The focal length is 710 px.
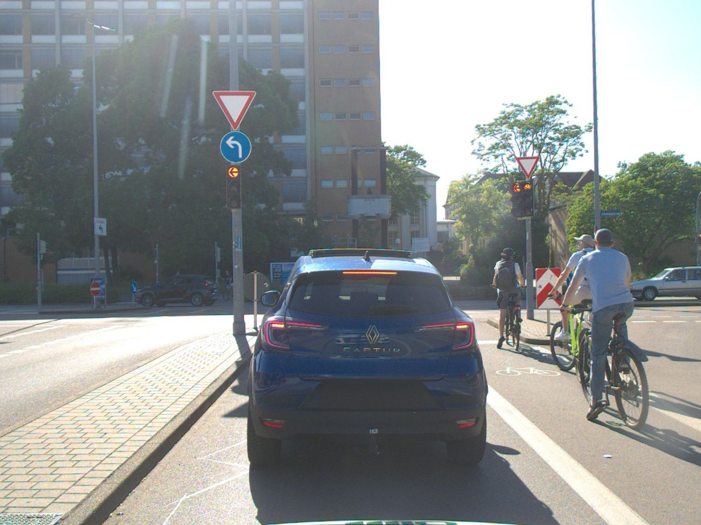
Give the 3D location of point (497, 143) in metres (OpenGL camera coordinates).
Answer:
(14.69, 11.35, -70.19)

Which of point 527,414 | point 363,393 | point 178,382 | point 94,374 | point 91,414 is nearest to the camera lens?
point 363,393

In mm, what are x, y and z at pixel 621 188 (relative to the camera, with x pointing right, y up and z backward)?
(17070, 4469, -44248)

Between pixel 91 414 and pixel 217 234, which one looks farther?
pixel 217 234

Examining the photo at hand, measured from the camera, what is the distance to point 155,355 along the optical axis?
38.2ft

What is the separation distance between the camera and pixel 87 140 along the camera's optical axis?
4958cm

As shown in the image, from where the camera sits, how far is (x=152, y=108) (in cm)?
5008

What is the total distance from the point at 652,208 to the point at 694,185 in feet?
9.23

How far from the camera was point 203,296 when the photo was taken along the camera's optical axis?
35528mm

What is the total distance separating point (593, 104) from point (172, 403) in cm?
2222

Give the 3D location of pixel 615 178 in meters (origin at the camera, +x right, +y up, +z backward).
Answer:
(17.58, 5.29, -46.49)

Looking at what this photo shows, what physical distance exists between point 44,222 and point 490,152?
1686 inches

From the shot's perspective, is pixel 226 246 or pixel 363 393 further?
pixel 226 246

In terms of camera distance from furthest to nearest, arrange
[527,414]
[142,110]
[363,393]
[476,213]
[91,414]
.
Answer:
1. [476,213]
2. [142,110]
3. [527,414]
4. [91,414]
5. [363,393]

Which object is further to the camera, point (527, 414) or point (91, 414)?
point (527, 414)

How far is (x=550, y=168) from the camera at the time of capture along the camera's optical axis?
69612 mm

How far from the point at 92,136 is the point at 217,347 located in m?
42.9

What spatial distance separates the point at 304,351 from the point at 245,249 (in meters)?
49.0

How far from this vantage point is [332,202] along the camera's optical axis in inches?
3132

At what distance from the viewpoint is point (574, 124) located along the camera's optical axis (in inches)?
2720

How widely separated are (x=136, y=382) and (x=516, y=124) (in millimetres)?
65921

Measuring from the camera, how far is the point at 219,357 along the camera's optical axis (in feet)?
34.1

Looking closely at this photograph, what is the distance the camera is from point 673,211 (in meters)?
41.2
